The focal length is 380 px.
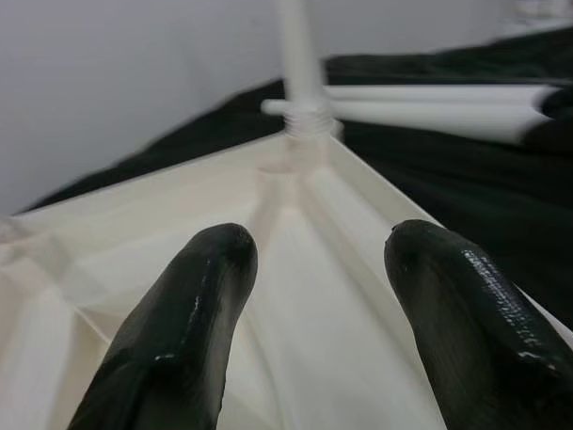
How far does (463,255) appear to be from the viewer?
7.2 cm

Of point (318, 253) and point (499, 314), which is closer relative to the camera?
point (499, 314)

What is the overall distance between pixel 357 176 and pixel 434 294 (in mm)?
229

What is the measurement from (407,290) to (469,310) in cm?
2.4

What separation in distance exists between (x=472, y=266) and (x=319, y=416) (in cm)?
12.6

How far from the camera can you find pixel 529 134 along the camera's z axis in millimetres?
309

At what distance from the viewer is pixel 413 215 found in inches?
9.81

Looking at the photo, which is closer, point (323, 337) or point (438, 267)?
point (438, 267)

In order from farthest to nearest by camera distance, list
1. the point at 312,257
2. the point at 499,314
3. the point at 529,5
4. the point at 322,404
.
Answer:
the point at 529,5 > the point at 312,257 > the point at 322,404 > the point at 499,314

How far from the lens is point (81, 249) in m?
0.296

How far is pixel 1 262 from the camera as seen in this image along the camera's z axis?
26.6 centimetres

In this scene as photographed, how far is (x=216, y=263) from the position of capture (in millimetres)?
75

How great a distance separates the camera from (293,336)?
0.211 m

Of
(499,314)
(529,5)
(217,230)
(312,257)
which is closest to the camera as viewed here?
(499,314)

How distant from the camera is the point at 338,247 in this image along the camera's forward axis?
267mm

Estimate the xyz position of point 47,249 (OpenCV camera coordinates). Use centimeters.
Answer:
(-17.6, 2.6, 28.1)

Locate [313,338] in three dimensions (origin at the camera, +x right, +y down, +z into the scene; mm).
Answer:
(15, 66, 206)

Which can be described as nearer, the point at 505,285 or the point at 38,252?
the point at 505,285

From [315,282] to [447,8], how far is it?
83.7cm

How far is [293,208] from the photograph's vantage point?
0.312 m

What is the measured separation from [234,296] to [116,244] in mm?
253

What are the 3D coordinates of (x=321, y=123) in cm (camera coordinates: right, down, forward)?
(3.2, -8.4, 34.9)
